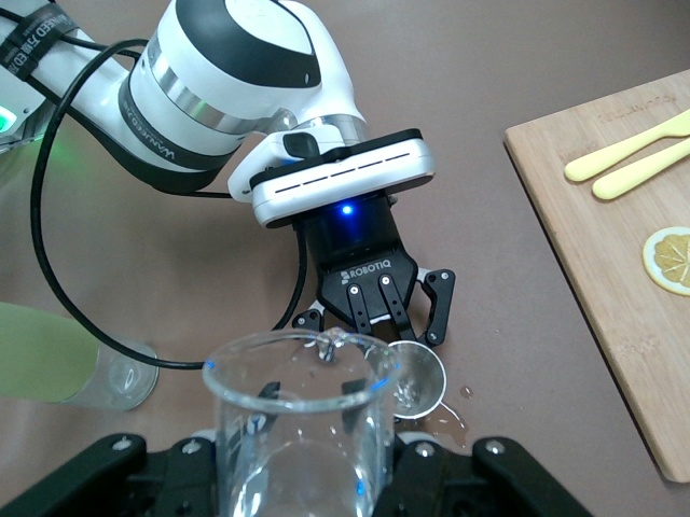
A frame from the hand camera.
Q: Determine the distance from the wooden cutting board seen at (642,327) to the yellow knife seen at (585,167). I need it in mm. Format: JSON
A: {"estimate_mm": 150}
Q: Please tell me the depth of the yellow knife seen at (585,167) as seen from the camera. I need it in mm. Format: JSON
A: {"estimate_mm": 381}
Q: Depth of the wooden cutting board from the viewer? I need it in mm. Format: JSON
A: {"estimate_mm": 324}
